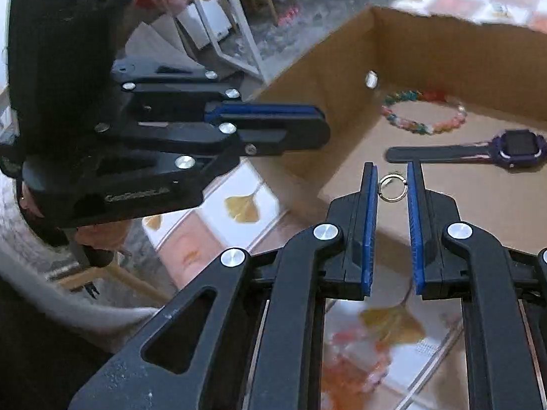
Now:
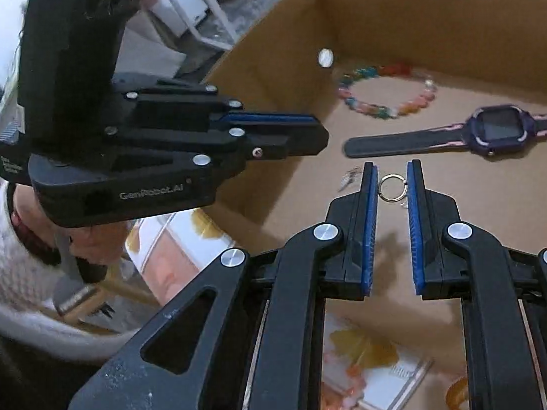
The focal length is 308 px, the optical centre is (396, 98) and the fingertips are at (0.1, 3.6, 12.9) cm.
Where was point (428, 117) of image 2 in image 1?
[459, 135]
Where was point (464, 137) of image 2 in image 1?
[490, 152]
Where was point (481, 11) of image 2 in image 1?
[506, 52]
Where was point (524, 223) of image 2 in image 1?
[534, 225]
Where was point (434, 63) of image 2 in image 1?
[465, 93]
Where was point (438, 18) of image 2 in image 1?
[474, 54]
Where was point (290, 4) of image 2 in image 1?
[350, 29]
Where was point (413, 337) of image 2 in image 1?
[441, 315]
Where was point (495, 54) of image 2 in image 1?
[518, 87]
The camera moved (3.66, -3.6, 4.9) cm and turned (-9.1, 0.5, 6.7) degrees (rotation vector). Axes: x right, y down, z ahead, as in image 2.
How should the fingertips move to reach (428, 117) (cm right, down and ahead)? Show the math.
Match in image 1: (459, 135)
Lens distortion: small
Corrected for the turn = (459, 135) rotated by (9.1, -0.5, -6.7) degrees = (457, 79)
Disparity in y = 79 − 117 = -38 px
Pixels from centre = 79 − 98 = -19 px
Depth = (focal length × move down − pixels from centre × move ahead) ÷ disparity = (308 × (-3.6) − (-19) × 4.9) ÷ (-38) = (-1108.8 − (-93.1)) ÷ (-38) = -1015.7 ÷ (-38) = 26.7 cm
Right of the camera = (x − centre x) × depth ÷ focal length = (428 − 396) × 26.7 ÷ 308 = 2.8 cm
Down from the camera = (y − centre y) × depth ÷ focal length = (117 − 98) × 26.7 ÷ 308 = 1.6 cm
From the fingertips = (right, down, depth) − fingertips = (2.8, 1.6, 26.7) − (0.1, 3.6, 12.9) = (2.7, -2.0, 13.8) cm
Would closing now pinch that exact spot? no
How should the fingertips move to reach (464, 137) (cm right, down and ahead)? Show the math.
Match in image 1: (490, 152)
Lens distortion: small
Corrected for the turn = (490, 152) rotated by (9.1, -0.5, -6.7) degrees = (489, 92)
Disparity in y = 92 − 137 = -45 px
Pixels from centre = 92 − 98 = -6 px
Depth = (focal length × move down − pixels from centre × move ahead) ÷ disparity = (308 × (-3.6) − (-6) × 4.9) ÷ (-45) = (-1108.8 − (-29.4)) ÷ (-45) = -1079.4 ÷ (-45) = 24.0 cm
Right of the camera ≈ 5.5 cm
Down from the camera ≈ 3.1 cm
From the fingertips = (right, down, depth) − fingertips = (5.5, 3.1, 24.0) − (0.1, 3.6, 12.9) = (5.4, -0.5, 11.1) cm
Would closing now pinch that exact spot? no
